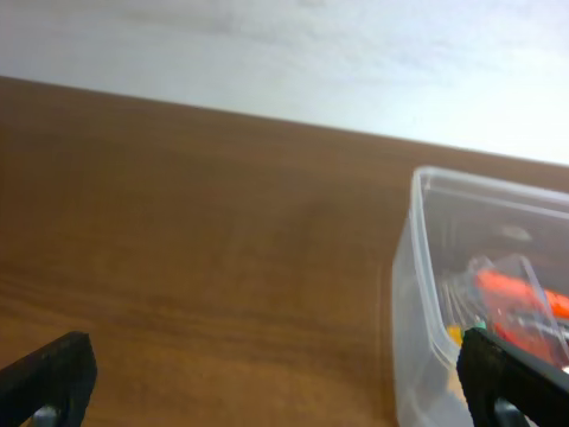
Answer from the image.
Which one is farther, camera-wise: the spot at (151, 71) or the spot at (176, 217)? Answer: The spot at (151, 71)
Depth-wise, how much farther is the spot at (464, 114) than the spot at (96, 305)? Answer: ~288 mm
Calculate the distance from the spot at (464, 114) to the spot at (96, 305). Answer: ~549 mm
